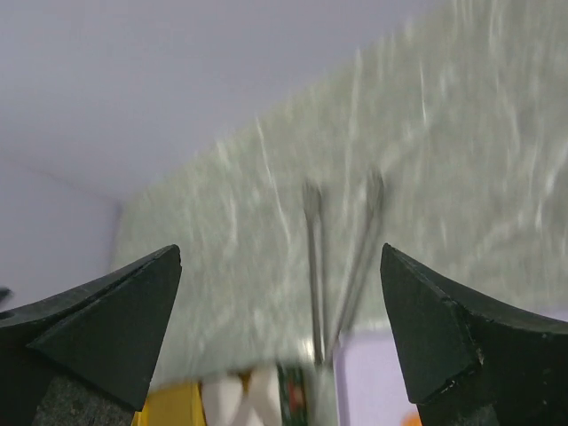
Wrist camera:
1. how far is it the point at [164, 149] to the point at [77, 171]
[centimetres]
25.3 cm
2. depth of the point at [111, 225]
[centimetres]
98.4 cm
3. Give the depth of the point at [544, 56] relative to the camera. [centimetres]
41.6 cm
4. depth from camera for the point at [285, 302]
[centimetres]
52.9 cm
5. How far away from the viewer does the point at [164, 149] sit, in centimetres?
82.1 cm
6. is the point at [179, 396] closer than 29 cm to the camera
no
